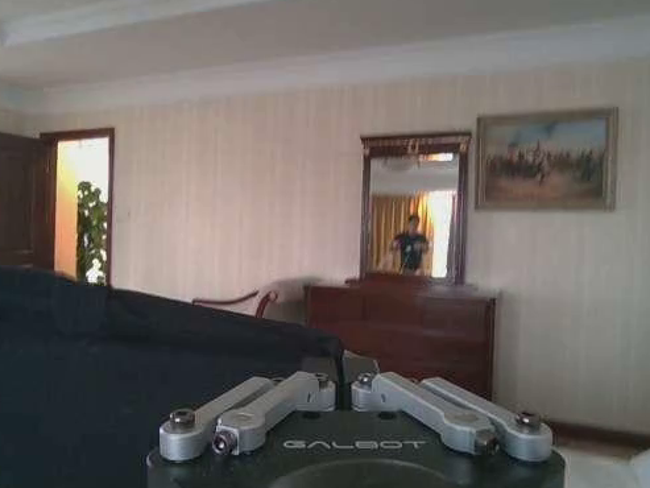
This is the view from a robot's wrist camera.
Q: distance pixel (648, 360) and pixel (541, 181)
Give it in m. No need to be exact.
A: 1.2
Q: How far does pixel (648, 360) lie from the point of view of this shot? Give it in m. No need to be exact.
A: 2.9
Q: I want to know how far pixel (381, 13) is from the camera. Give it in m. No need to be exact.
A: 2.9
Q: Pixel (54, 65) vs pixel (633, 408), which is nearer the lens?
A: pixel (633, 408)
